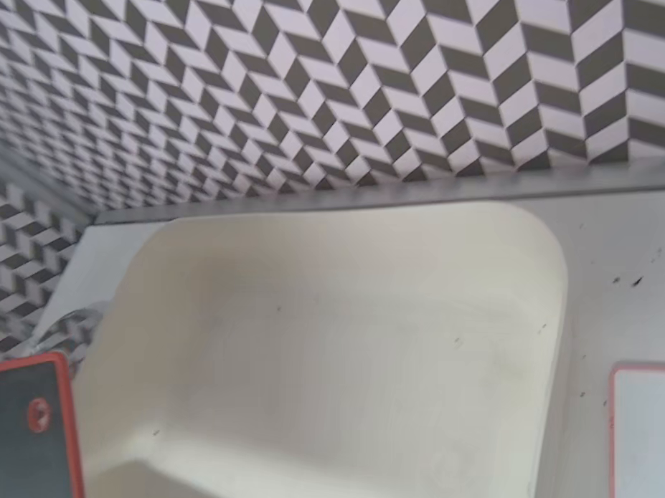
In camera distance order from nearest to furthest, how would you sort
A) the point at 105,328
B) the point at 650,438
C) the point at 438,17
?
the point at 650,438 → the point at 438,17 → the point at 105,328

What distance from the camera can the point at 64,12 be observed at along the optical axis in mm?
383

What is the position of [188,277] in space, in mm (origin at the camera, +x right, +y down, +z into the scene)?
(-136, 27, 445)

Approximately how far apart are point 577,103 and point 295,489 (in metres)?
0.30

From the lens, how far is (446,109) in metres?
0.35

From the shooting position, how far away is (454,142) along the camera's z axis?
374mm

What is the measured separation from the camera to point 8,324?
2.244ft

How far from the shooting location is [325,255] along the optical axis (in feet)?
1.22

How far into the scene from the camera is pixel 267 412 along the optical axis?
1.173 feet

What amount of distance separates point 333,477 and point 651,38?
299 millimetres

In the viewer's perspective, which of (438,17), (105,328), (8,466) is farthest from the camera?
(105,328)

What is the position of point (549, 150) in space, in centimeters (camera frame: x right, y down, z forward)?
(15.1, -6.3, 35.5)

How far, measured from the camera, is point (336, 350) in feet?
1.18

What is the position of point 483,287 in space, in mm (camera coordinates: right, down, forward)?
(100, 25, 327)

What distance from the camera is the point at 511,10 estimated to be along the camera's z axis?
0.28 meters

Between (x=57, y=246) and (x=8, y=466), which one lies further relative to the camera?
(x=57, y=246)

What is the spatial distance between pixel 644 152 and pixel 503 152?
3.35 inches

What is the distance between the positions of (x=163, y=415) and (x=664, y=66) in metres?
0.42

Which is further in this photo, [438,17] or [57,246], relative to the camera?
[57,246]

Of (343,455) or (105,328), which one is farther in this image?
(105,328)

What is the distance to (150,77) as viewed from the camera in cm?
42.3

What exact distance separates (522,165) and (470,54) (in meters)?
0.10

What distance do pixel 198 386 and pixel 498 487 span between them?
246mm
